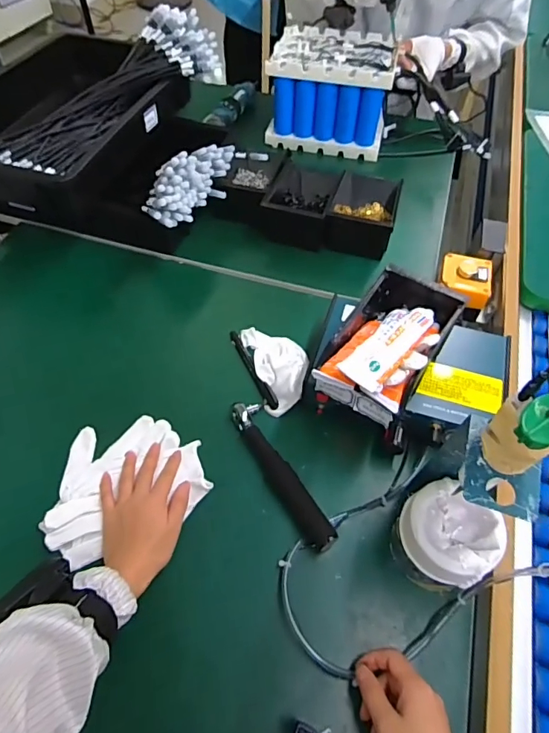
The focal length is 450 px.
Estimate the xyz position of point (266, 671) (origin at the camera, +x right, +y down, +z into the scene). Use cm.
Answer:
(-0.7, 29.2, 43.4)

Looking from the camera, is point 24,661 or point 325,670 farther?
point 325,670

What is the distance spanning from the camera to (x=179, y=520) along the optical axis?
0.488 metres

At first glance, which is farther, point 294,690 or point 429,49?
point 429,49

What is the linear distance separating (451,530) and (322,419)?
0.647ft

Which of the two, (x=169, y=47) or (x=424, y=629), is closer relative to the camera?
(x=424, y=629)

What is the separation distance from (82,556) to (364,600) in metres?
0.298

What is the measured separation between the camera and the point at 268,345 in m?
0.634

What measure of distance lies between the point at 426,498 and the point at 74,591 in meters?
0.333

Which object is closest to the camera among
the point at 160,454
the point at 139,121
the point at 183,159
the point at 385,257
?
the point at 160,454

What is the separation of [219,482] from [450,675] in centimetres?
29.5

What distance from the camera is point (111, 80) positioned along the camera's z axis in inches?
30.89

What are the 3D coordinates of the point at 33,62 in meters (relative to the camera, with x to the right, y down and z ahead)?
(-0.431, -0.543, 0.812)

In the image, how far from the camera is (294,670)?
1.418 ft

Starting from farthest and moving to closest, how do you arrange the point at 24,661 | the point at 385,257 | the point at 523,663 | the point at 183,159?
the point at 385,257 → the point at 183,159 → the point at 523,663 → the point at 24,661

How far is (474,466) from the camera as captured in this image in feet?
1.083

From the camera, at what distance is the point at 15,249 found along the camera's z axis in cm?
76.2

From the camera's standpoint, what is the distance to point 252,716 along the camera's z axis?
1.366 ft

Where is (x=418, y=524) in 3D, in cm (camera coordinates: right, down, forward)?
(13.2, 14.5, 41.6)

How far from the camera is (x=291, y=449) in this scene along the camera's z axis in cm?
55.4

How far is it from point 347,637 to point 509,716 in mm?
146

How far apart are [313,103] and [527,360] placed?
0.615 metres

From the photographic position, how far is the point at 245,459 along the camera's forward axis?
55.0cm
